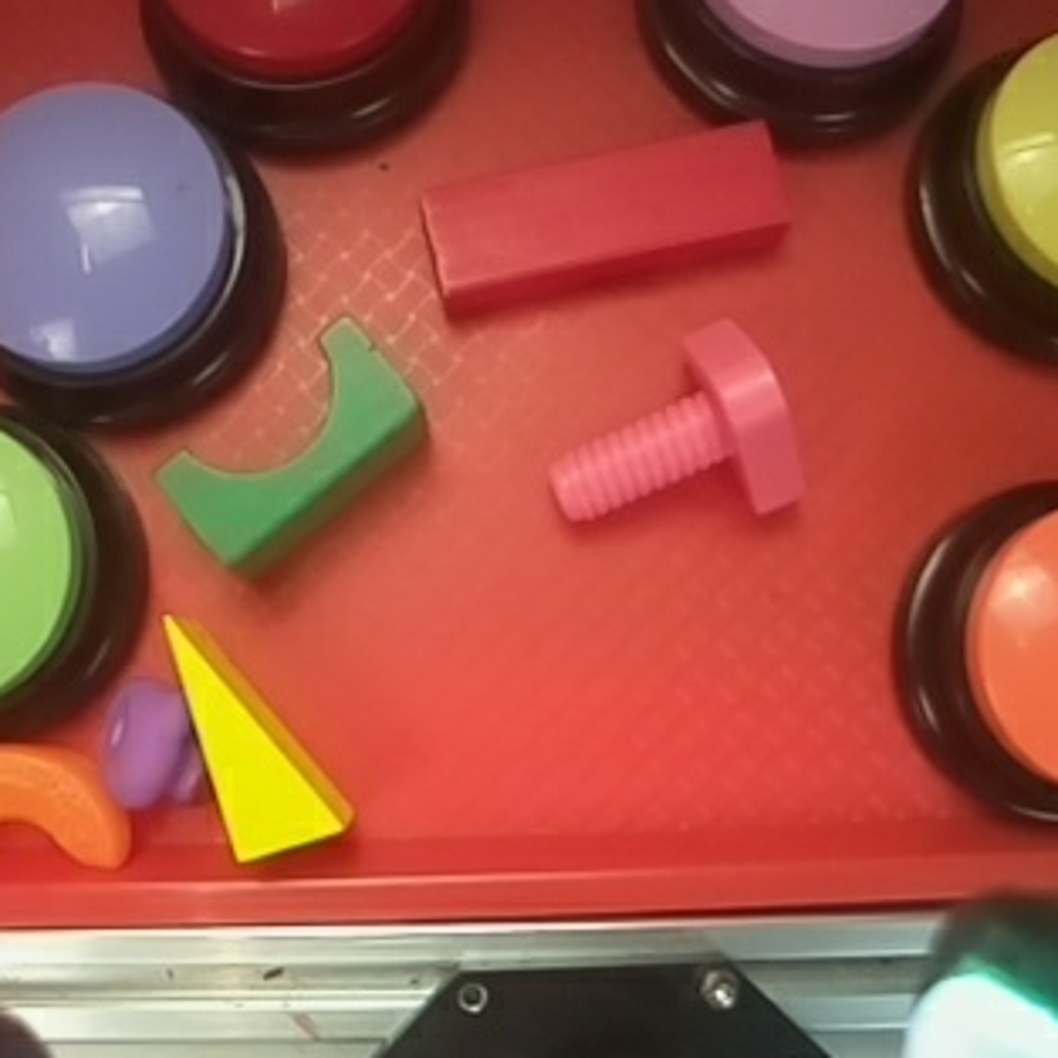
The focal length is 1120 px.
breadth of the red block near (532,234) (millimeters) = 31
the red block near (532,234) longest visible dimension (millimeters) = 91
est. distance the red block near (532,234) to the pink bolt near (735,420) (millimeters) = 75
